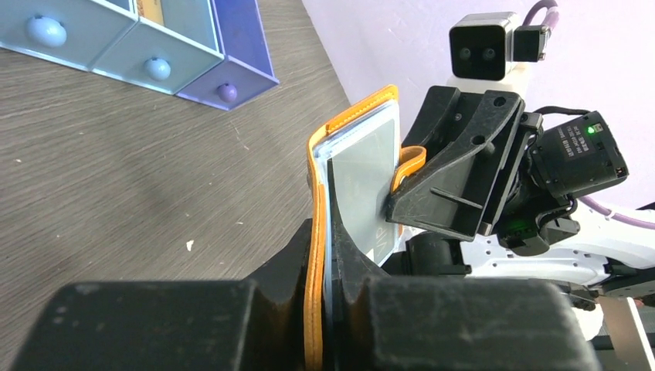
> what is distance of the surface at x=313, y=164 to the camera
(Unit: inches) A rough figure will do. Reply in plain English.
Maybe 5 inches.
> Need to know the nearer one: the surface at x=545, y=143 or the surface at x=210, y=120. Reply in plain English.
Going with the surface at x=545, y=143.
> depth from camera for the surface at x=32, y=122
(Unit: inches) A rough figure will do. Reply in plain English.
Roughly 9 inches.
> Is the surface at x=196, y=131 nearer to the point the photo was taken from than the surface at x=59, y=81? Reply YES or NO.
NO
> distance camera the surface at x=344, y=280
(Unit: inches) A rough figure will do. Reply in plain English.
It's roughly 3 inches from the lens.
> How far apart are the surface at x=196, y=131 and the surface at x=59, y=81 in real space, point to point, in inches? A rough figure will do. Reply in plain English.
Approximately 5 inches.
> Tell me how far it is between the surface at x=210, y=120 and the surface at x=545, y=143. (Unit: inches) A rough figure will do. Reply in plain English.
I'd say 13 inches.
